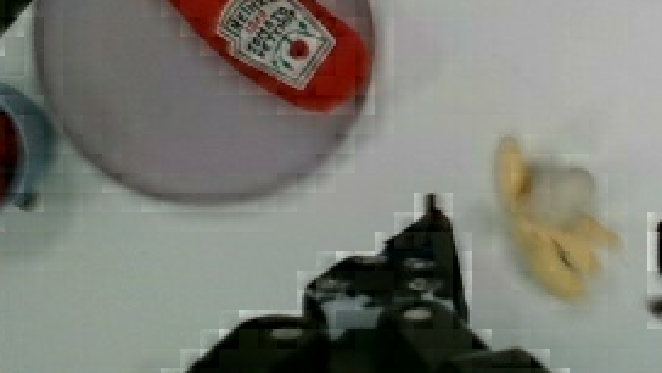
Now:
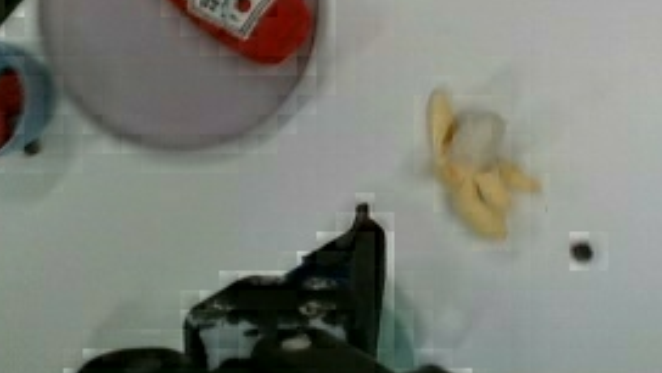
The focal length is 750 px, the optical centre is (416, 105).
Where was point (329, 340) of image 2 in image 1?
on the gripper
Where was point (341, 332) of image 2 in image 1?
on the gripper
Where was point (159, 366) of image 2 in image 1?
on the gripper
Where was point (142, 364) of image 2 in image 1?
on the gripper
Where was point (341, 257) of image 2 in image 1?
on the gripper
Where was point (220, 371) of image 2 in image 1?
on the gripper
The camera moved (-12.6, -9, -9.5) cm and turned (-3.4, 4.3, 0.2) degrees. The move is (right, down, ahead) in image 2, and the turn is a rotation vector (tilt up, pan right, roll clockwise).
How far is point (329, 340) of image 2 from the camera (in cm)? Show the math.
In image 1: it moves with the camera, so can't triangulate
Depth ≈ 10.2 cm
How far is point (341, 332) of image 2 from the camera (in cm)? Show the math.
In image 1: it moves with the camera, so can't triangulate
Depth ≈ 10.8 cm
